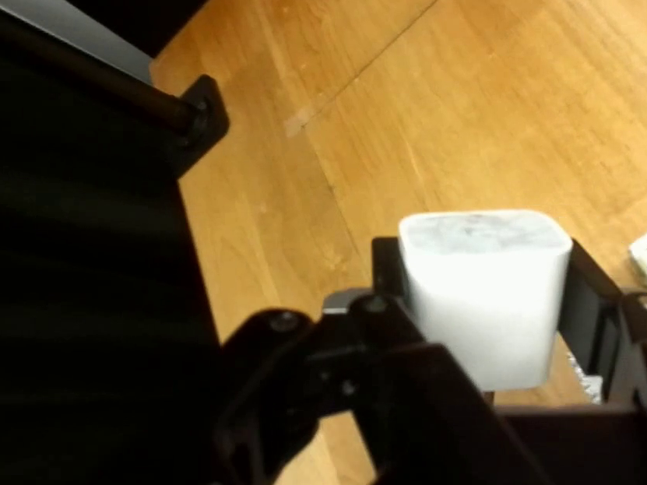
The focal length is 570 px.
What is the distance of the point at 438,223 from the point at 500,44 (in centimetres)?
29.7

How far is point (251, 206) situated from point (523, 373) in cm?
40.5

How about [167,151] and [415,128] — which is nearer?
[415,128]

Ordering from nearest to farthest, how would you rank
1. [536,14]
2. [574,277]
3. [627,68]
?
[574,277]
[627,68]
[536,14]

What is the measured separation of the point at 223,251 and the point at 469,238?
16.29 inches

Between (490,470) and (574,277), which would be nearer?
(490,470)

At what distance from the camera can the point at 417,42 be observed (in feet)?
1.489

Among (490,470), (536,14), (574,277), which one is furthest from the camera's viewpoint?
(536,14)

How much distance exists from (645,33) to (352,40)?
248mm

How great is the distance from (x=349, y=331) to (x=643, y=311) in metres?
0.063

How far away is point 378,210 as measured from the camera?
433 mm

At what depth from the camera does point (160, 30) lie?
0.698 m

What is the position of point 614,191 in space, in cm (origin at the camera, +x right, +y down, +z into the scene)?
(17.0, -3.0, 31.8)

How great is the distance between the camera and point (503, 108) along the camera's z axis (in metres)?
0.384

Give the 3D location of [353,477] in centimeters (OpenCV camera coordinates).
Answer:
(2.0, 15.9, 38.3)

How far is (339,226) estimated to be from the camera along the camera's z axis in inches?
17.89

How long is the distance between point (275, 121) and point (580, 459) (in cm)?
49.2

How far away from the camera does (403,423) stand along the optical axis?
3.40 inches

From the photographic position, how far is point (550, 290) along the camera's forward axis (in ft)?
0.458

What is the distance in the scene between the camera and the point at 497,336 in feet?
0.475

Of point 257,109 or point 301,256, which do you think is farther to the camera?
point 257,109

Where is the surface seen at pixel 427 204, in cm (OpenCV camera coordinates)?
(7.4, -2.7, 40.5)

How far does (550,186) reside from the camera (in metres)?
0.345
